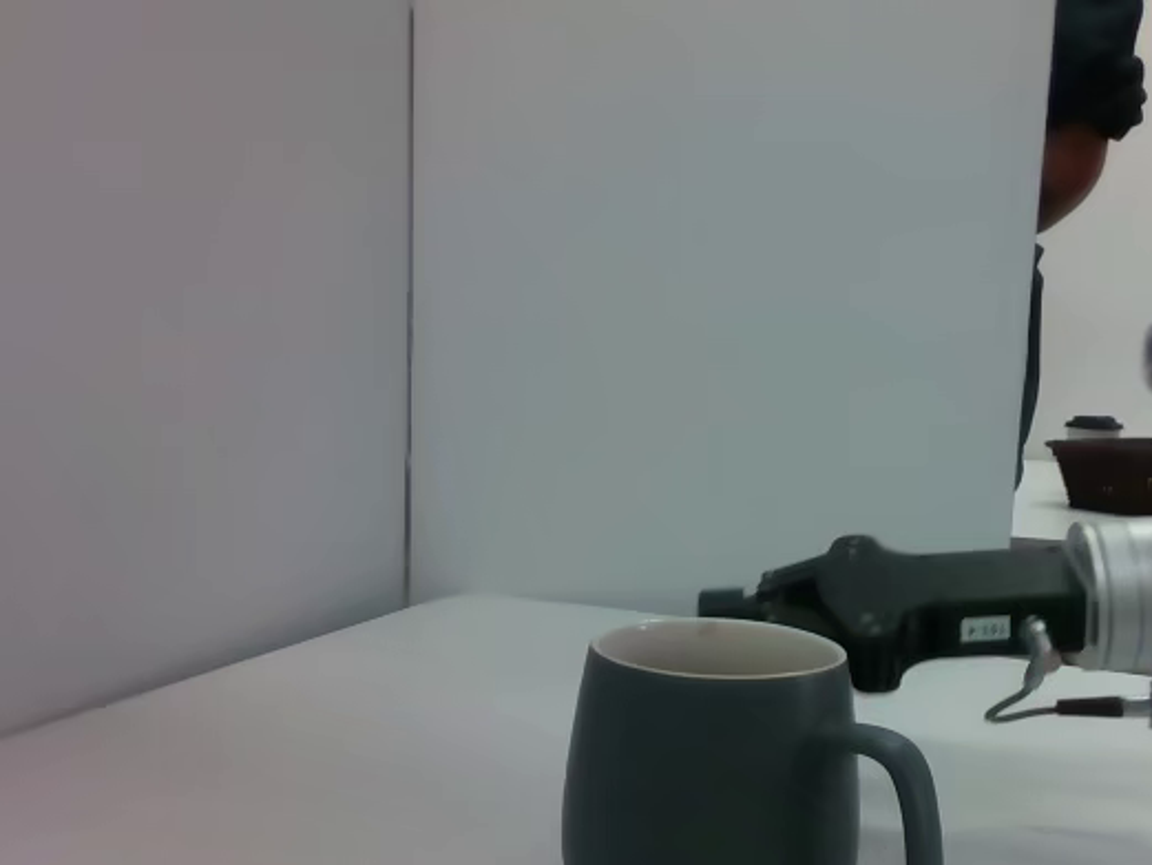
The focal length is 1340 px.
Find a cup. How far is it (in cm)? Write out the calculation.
Location: (710, 828)
Edges: (564, 791), (934, 791)
Span in pixels = 934 - 564 = 370 px
Actual span ~ 11.5 cm
Distance = focal length * actual span / span in pixels = 1340 * 11.5 / 370 = 41.6 cm
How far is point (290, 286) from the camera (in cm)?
74.7
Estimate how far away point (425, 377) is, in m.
0.882
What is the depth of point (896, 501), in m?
0.823
